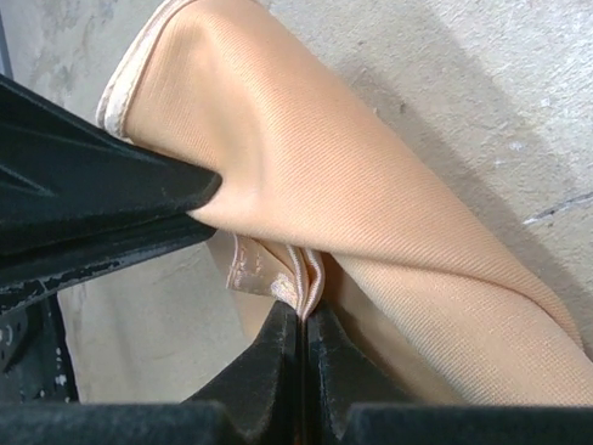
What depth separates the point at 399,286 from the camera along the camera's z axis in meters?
0.100

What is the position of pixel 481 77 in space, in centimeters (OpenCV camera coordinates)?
(4.3, -3.4, 12.4)

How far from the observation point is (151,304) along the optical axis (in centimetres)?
23.4

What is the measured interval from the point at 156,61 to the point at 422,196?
66mm

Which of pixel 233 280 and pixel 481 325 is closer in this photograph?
pixel 481 325

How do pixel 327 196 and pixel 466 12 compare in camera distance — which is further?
pixel 466 12

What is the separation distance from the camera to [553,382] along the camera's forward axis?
0.089 metres

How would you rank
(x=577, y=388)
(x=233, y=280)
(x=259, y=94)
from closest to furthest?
(x=577, y=388) < (x=259, y=94) < (x=233, y=280)

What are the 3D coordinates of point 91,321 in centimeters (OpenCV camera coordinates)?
(-10.9, 5.3, 28.1)

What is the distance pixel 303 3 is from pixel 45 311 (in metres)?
0.251

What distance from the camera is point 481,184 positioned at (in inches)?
4.81

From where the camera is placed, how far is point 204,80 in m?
0.118

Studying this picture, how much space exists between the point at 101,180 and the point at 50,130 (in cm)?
2.6

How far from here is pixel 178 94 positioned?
122mm

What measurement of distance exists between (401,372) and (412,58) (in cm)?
8.0

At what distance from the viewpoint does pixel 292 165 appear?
106 mm

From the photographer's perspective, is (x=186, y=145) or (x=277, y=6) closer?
(x=186, y=145)

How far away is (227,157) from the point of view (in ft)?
0.402

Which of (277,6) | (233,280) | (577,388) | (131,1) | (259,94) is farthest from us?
(131,1)

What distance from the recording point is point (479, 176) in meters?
0.123

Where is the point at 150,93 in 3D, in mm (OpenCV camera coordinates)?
(-33, -29, 123)

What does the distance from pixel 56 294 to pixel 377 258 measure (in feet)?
0.902

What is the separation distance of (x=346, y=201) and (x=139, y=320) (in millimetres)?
169
